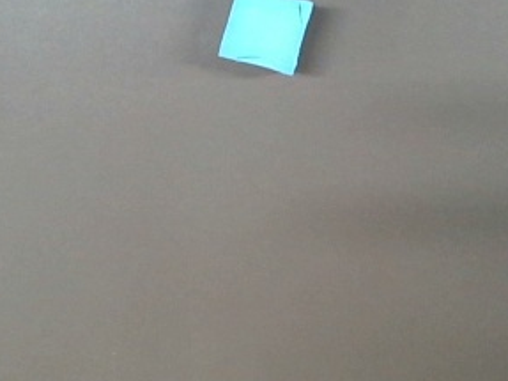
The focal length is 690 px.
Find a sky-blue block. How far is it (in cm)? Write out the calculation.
Pixel: (266, 23)
Edges: (228, 19), (302, 38)
Span in the image = √((302 − 228)² + (38 − 19)²) = 76 px
True span ≈ 6.0 cm
Depth = focal length × true span / span in the image = 690 × 6.0 / 76 = 54.5 cm
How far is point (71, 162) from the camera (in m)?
0.624
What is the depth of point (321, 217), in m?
0.624
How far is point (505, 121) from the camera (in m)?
0.598
